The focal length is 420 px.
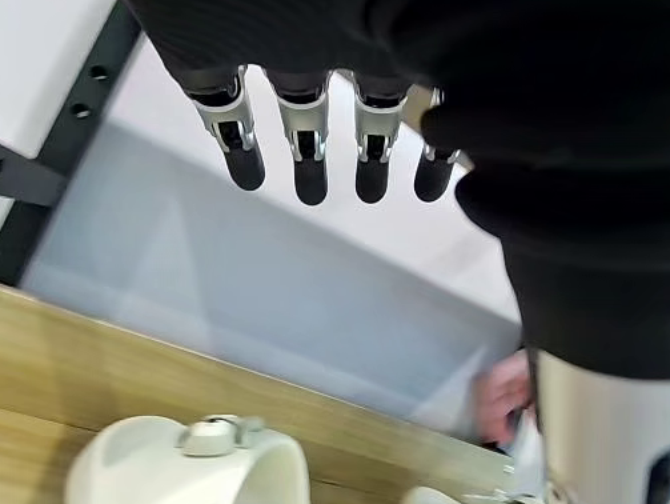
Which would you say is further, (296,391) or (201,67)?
(296,391)

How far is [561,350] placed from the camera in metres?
0.066

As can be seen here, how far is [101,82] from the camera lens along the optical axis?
0.337 m

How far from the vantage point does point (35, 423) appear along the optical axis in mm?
270

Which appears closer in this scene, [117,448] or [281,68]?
[281,68]

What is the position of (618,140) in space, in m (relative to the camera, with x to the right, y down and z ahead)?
(0.031, -0.012, 0.048)

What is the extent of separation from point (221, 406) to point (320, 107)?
0.259 meters

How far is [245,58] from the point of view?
78 millimetres

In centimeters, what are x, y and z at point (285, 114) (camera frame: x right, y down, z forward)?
(-1.8, -5.1, 16.1)

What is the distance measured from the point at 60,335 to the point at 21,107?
0.575ft

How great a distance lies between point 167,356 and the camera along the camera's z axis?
31.1cm

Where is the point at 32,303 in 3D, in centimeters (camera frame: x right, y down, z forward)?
(-20.3, 3.5, 27.8)

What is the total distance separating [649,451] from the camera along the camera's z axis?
0.211 feet

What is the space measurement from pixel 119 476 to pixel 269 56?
0.214 m

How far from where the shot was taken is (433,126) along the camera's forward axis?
65mm

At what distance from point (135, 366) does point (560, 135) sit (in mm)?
321

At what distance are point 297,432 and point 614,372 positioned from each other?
0.330 m

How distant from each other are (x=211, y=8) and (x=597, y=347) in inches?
3.09

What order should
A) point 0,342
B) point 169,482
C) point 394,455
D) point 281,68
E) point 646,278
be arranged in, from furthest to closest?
1. point 394,455
2. point 0,342
3. point 169,482
4. point 281,68
5. point 646,278

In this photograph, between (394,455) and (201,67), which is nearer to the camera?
(201,67)

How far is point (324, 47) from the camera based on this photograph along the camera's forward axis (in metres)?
0.071

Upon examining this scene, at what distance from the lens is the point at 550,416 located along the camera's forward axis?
2.90 inches

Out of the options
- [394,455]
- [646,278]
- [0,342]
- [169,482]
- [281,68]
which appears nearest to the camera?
[646,278]
